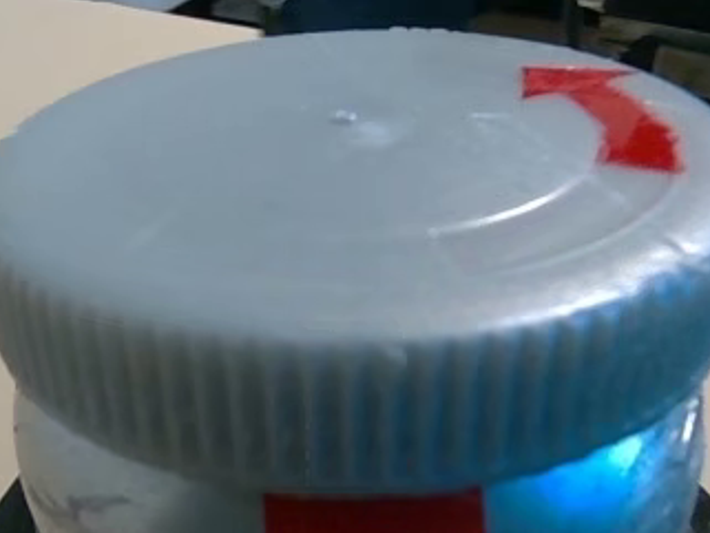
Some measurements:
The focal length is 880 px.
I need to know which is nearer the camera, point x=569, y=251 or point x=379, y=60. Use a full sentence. Comparing point x=569, y=251 and point x=379, y=60, the smaller distance from the camera belongs to point x=569, y=251.
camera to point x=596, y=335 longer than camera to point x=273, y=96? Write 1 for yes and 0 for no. 0
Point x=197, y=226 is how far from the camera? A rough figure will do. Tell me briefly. By my estimate, point x=197, y=226 is 6 cm from the camera.
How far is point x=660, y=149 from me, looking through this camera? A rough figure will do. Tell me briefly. Point x=660, y=149 sits 7 cm from the camera.
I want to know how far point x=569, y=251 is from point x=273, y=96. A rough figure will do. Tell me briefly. The Euclidean distance from point x=569, y=251 to point x=273, y=96 measures 4 cm.
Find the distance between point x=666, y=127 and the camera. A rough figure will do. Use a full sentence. The estimated depth of point x=666, y=127 from the camera is 8 cm.
